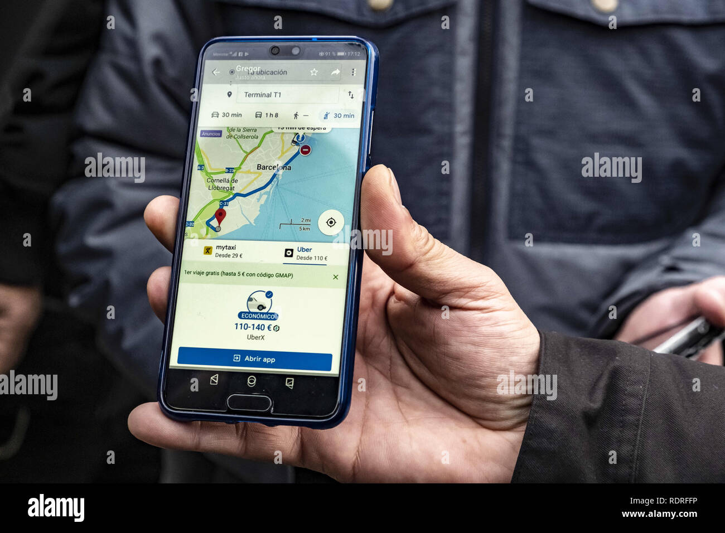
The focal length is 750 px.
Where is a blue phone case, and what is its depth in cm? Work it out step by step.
Location: (352, 267)
Opposite edges: (259, 421), (308, 38)
Size in pixels = √((308 - 259)² + (421 - 38)²) = 386 px
Real size ≈ 14.7 cm
Depth = focal length × real size / size in pixels = 750 × 14.7 / 386 = 28.6 cm
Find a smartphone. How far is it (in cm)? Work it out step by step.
Location: (271, 233)
Opposite edges: (248, 419), (294, 39)
Size in pixels = √((294 - 248)² + (419 - 39)²) = 383 px
Real size ≈ 15.1 cm
Depth = focal length × real size / size in pixels = 750 × 15.1 / 383 = 29.6 cm
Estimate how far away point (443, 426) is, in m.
0.301
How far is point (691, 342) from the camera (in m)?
0.339
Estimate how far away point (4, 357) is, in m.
0.383
